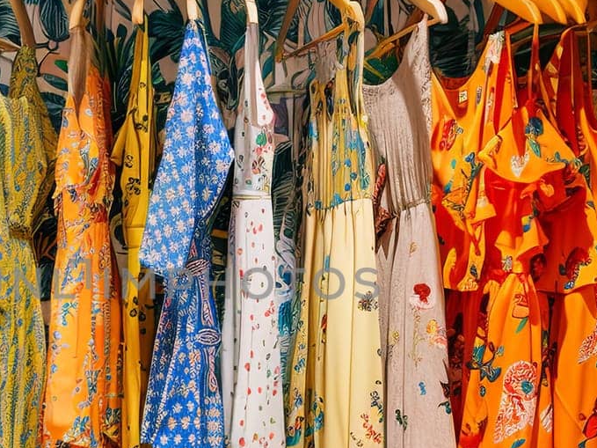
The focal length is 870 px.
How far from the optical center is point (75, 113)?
134 centimetres

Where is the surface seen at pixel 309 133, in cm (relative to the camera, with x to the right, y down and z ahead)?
(2, -15, 147)

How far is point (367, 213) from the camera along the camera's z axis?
134 centimetres

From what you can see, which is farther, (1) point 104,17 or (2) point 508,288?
(1) point 104,17

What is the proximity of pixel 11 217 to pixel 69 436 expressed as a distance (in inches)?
14.4

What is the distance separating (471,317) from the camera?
1.39 m

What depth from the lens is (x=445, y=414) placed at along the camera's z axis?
4.30 ft

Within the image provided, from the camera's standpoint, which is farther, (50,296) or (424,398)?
(50,296)

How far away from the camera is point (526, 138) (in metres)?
1.32

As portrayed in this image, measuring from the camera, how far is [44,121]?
4.91 feet

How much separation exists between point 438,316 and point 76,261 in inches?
21.8

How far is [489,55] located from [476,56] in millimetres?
343

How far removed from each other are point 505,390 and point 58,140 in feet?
2.62

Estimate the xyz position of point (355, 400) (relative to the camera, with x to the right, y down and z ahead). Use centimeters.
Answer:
(8, 26, 129)

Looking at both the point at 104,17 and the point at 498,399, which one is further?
the point at 104,17

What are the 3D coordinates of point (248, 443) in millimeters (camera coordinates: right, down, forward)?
(-74, 325, 1276)

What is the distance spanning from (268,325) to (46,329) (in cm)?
52

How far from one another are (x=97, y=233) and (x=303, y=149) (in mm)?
423

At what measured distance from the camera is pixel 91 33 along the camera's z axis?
1447mm

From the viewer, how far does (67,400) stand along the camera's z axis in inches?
50.0

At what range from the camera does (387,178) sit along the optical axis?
140 cm
